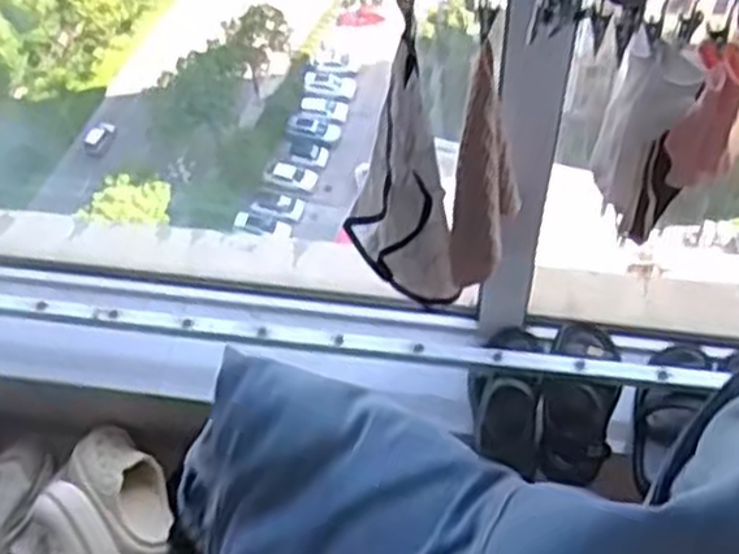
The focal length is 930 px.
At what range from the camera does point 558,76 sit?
3.633 ft

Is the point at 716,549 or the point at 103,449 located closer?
the point at 716,549

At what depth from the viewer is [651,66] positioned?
2.904 feet

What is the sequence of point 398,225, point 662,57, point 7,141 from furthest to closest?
point 7,141
point 398,225
point 662,57

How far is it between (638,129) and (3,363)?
1.58m

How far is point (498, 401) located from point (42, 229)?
3.249 feet

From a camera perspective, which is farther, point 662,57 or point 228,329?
point 228,329

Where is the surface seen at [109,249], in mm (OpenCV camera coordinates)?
(-506, -55, 1839)

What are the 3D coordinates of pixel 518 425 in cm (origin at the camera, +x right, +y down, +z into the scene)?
(22.6, 22.6, 141.1)

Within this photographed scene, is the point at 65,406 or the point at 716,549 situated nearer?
the point at 716,549

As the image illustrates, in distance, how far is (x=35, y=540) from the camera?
1565 millimetres

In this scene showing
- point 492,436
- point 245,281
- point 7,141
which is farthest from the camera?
point 7,141

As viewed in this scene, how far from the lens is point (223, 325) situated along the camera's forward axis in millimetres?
1521

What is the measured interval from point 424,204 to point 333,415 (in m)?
0.48

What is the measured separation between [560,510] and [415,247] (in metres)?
0.64

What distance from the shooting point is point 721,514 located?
19.81 inches

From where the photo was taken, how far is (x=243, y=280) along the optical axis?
5.864 ft

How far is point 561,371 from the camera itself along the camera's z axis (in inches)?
55.58

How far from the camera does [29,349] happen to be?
206.2 cm

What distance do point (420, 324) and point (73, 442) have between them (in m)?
0.64

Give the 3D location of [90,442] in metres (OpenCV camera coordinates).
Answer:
(-0.486, 0.289, 1.641)

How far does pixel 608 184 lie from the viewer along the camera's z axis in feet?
3.37

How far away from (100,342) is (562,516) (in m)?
1.74
